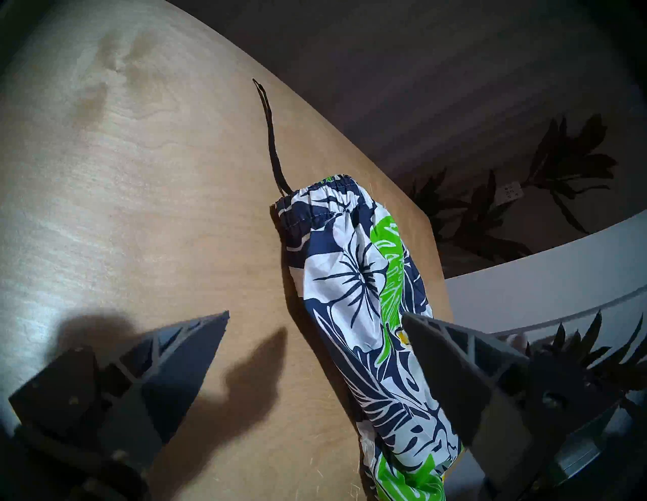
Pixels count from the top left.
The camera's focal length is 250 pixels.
### The point at column 329, row 318 and the point at column 498, row 54: which one is nearer to the camera? Reply in plain English.
Looks like the point at column 329, row 318.

### Which one is more in the foreground, the point at column 489, row 56 or the point at column 458, row 423? Reply in plain English.
The point at column 458, row 423, by the look of it.

### Compute the depth of the point at column 375, row 256 in camera coordinates. (Unit: centimeters) Reply in plain English.
Around 23.2 cm.

